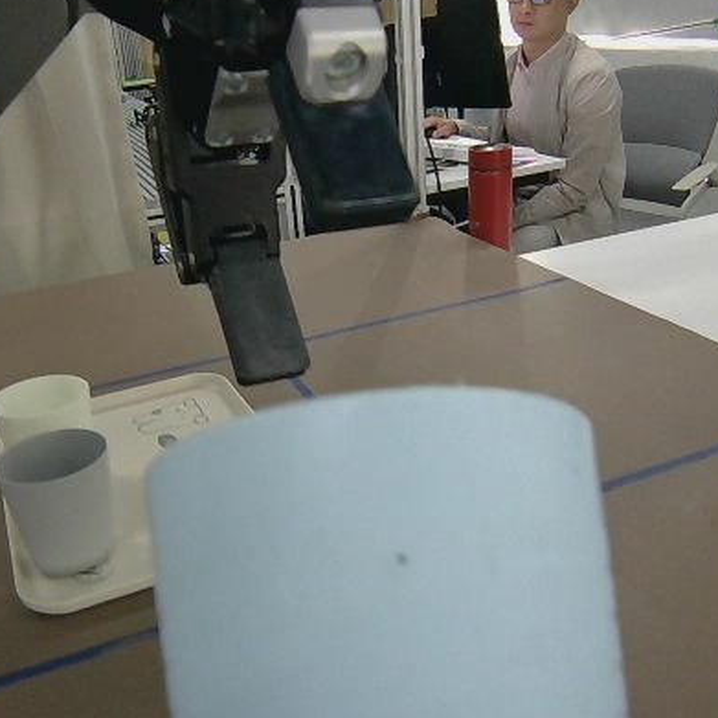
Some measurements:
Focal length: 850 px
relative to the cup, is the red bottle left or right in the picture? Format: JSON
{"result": "right"}

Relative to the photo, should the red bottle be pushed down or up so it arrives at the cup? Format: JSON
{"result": "down"}

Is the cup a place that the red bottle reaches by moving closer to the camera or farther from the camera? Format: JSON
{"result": "closer"}

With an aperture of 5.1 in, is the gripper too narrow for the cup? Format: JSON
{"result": false}

